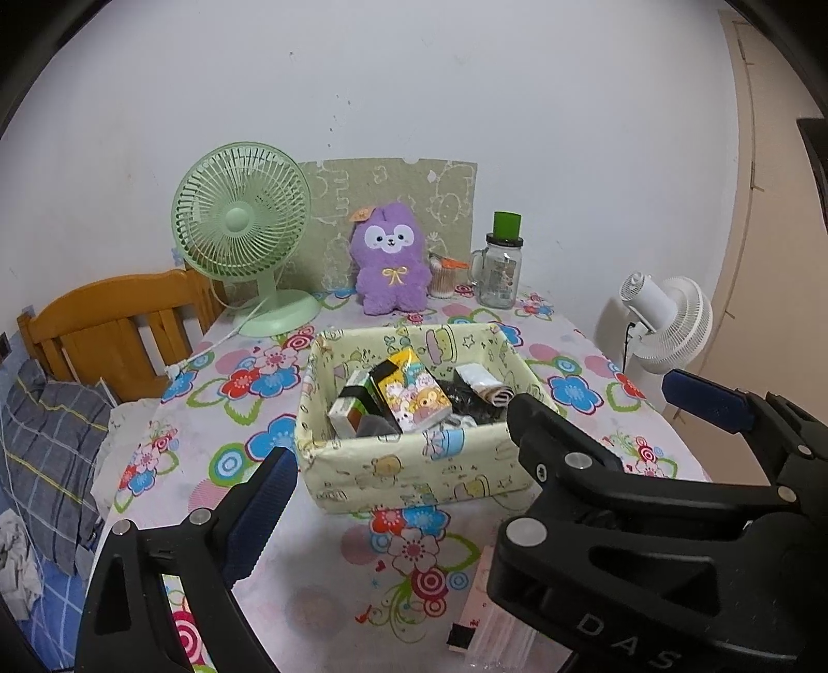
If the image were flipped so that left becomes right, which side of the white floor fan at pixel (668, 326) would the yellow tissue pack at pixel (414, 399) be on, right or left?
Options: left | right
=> right
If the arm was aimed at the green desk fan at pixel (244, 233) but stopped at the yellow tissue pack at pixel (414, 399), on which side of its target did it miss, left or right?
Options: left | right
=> right
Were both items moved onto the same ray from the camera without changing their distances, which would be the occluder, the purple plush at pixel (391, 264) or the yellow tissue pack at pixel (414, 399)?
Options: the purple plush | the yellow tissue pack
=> the yellow tissue pack
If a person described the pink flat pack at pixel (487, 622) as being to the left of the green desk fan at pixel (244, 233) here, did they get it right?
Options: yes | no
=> no
